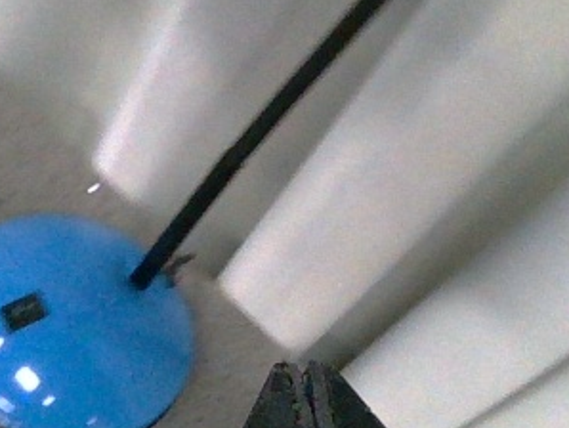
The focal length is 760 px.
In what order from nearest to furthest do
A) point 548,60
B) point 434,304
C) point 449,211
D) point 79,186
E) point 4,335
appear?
point 548,60, point 4,335, point 449,211, point 434,304, point 79,186

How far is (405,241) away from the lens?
1.359 feet

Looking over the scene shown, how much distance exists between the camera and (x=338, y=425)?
8.4 centimetres

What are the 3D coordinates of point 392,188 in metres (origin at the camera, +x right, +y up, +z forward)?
(0.054, 0.013, 0.389)

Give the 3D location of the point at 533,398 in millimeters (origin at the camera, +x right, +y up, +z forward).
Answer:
(127, -95, 400)

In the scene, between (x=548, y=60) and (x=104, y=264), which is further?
(x=104, y=264)

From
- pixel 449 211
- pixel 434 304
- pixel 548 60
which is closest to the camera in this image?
pixel 548 60

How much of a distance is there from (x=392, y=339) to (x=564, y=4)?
8.73 inches

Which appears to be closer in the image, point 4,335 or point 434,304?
point 4,335

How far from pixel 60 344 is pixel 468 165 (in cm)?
21.8

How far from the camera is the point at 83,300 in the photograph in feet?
1.294

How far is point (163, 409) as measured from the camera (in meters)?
0.399

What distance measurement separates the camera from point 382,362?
0.461 metres

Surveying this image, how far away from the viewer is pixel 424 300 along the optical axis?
0.443 metres

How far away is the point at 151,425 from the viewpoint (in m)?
0.398

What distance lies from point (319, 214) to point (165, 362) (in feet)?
0.382

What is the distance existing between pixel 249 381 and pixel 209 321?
0.144 feet

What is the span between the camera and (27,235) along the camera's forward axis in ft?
1.362

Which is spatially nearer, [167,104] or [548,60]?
[548,60]

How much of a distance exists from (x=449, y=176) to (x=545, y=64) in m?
0.072

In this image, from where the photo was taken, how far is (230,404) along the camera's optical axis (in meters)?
0.435

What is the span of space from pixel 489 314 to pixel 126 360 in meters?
0.187

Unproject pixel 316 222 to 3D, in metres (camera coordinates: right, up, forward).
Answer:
(0.017, -0.005, 0.424)
